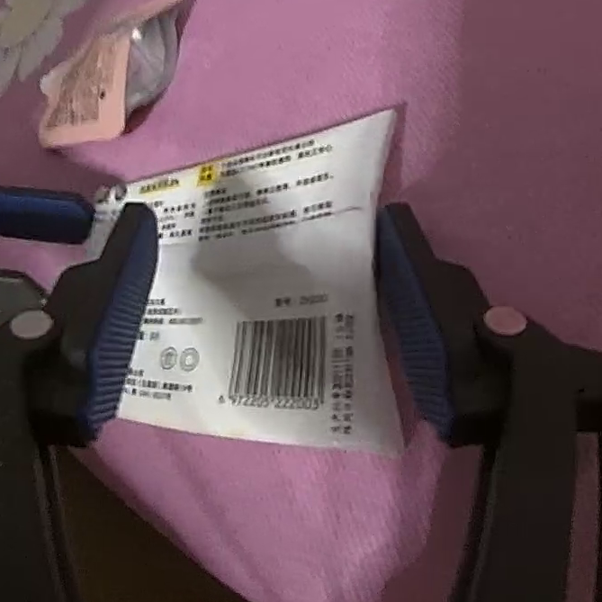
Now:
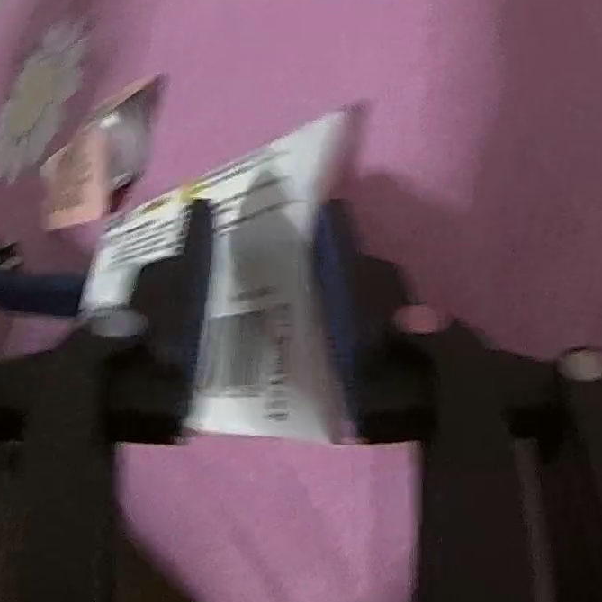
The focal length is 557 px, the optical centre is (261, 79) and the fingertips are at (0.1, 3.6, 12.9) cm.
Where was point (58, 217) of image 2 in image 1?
[59, 133]
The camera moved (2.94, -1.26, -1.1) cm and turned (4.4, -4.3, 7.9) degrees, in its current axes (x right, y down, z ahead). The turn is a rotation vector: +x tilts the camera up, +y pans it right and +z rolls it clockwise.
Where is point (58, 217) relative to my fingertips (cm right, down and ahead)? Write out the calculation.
Match in image 1: (59, 133)
Lens distortion: too large to triangulate
Depth ≈ 23.9 cm
Right of the camera ≈ -9.4 cm
Down from the camera ≈ 6.4 cm
From the fingertips = (right, down, depth) - fingertips = (-9.4, 6.4, 23.9) - (0.1, 3.6, 12.9) = (-9.5, 2.8, 11.0) cm
Between the fingers? no
